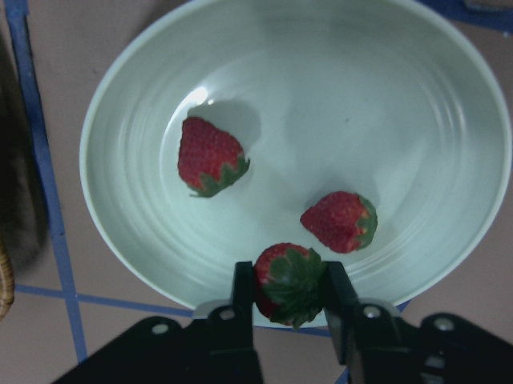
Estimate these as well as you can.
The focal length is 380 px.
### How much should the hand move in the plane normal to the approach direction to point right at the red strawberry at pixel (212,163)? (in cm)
3.3cm left, then 4.9cm up

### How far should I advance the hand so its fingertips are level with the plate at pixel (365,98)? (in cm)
2.1cm

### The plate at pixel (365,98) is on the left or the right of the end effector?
right

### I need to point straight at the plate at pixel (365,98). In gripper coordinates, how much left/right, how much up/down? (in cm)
3.3cm right, then 7.7cm up

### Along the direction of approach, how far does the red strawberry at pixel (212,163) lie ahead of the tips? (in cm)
1.0cm

